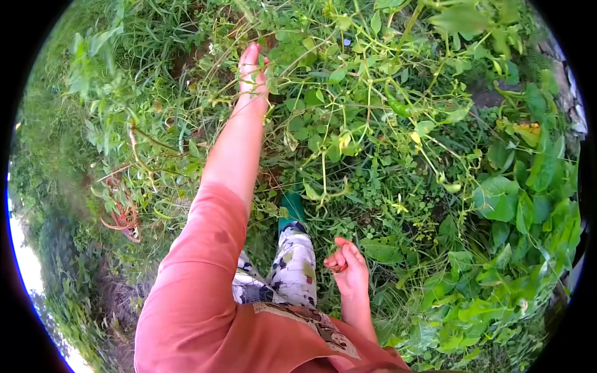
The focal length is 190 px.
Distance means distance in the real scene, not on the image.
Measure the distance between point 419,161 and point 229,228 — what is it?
69.7cm

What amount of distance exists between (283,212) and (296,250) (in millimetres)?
138

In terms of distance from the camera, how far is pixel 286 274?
0.554m

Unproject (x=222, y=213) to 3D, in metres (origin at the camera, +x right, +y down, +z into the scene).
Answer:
(-0.096, 0.035, 0.218)

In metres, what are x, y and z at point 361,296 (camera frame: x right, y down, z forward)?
(0.121, 0.224, 0.323)

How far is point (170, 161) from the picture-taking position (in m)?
0.271

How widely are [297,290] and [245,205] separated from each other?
14.40 inches

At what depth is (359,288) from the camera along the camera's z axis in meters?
0.327

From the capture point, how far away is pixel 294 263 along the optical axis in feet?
1.880

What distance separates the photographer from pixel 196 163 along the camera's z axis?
26.4cm

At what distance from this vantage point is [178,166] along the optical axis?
0.283 m

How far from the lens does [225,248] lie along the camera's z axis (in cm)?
18.7

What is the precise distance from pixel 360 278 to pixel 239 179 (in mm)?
291

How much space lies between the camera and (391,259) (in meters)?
0.584

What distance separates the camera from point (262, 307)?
0.656 ft

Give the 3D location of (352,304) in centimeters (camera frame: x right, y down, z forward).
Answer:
(10.5, 24.5, 32.4)
